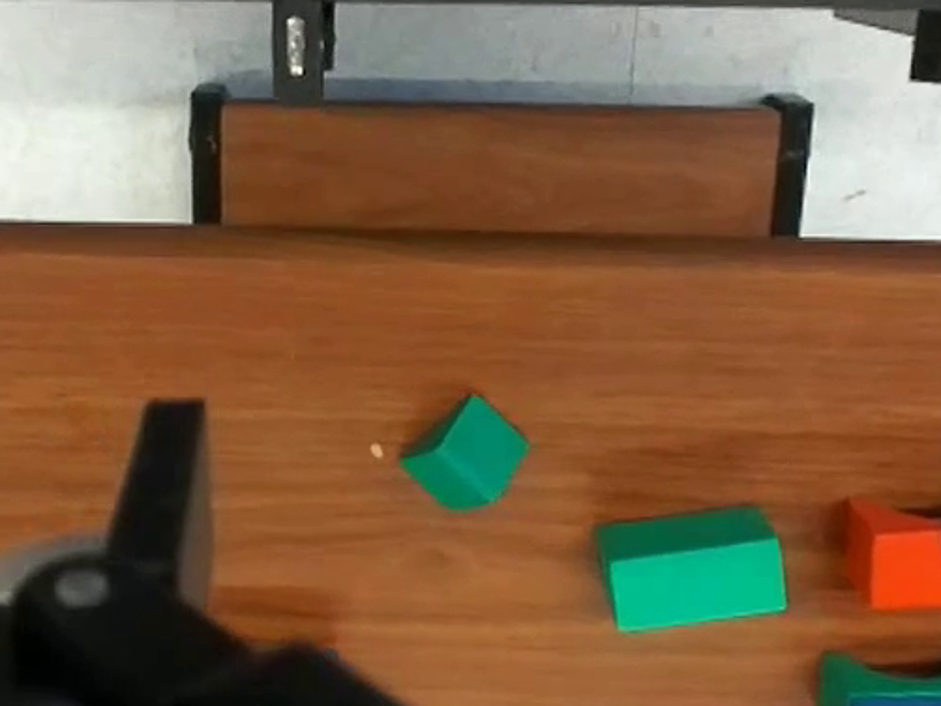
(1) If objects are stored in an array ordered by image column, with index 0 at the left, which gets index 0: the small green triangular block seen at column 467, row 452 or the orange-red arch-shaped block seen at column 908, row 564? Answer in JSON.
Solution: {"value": "the small green triangular block"}
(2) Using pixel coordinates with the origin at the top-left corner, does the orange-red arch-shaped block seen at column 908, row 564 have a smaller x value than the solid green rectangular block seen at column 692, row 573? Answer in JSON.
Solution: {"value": "no"}
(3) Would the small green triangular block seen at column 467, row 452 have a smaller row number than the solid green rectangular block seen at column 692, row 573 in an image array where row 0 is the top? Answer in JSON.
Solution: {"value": "yes"}
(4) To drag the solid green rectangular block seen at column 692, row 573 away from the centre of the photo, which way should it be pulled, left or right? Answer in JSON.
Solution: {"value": "right"}
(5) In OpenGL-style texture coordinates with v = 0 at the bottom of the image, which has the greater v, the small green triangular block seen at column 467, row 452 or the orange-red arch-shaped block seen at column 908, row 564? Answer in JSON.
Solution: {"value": "the small green triangular block"}
